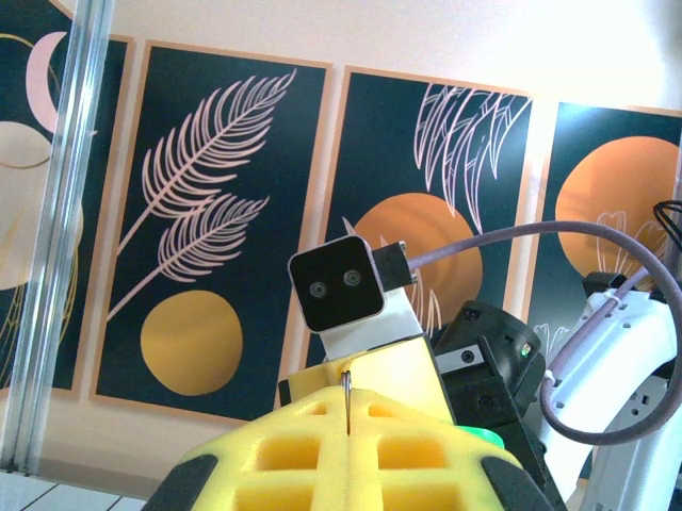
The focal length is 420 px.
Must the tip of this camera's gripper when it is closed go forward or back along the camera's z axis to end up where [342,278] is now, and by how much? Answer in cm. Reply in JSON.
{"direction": "forward", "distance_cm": 11.6}

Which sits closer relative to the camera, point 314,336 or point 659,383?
point 659,383

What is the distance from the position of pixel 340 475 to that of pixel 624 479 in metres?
0.418

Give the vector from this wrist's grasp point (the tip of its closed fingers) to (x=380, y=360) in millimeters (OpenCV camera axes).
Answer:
(11, -4, 31)

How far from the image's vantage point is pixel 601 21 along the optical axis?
0.703 metres

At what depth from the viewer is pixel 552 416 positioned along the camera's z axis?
282 mm

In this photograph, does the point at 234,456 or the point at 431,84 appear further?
the point at 431,84

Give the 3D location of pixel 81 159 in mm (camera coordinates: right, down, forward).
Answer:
(-440, -169, 715)

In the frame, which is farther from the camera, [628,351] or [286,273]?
[286,273]

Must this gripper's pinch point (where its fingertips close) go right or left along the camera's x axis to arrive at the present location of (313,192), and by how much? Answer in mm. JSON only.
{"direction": "left", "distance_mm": 44}

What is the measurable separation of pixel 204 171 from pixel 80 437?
50.3 centimetres

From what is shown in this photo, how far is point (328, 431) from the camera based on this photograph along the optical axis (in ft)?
0.235

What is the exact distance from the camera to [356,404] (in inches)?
3.25

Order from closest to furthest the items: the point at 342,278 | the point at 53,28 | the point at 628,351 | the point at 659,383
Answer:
the point at 342,278, the point at 628,351, the point at 659,383, the point at 53,28

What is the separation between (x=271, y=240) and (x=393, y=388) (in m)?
0.609

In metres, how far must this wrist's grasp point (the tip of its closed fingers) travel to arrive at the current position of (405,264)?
0.132

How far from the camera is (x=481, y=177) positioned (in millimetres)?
702

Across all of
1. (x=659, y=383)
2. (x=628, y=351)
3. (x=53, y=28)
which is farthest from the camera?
(x=53, y=28)

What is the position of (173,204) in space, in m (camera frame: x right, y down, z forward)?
(-0.284, -0.091, 0.720)

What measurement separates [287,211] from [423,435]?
65.9 cm

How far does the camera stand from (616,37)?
70.1 centimetres

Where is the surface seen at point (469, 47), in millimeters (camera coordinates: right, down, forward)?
(221, -356, 708)

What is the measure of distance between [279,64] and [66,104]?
0.360 meters

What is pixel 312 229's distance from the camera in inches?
27.99

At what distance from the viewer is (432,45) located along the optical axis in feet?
2.329

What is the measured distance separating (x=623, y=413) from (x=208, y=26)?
2.628 feet

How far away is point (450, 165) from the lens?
0.704 m
